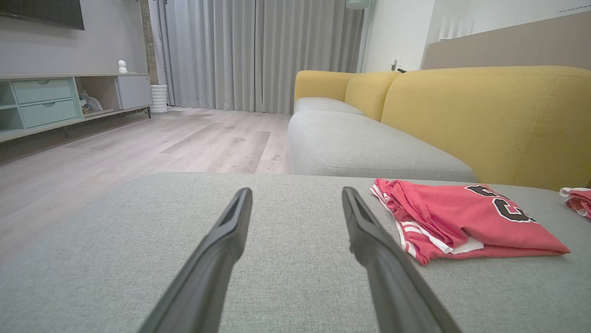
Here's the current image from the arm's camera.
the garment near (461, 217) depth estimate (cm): 28
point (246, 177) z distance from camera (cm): 45
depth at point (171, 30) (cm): 317
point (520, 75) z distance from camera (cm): 66
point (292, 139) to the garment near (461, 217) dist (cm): 99
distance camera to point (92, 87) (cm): 203
